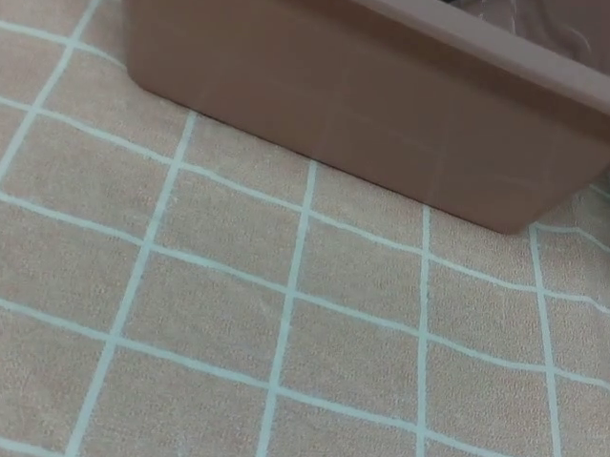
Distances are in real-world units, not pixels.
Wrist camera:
Q: Can you estimate how far the point at x=575, y=205 is from the point at x=489, y=279?
A: ~7.5 centimeters
Q: box visible?
A: yes
Q: Estimate depth: the point at x=302, y=302.
A: ~27.4 centimeters
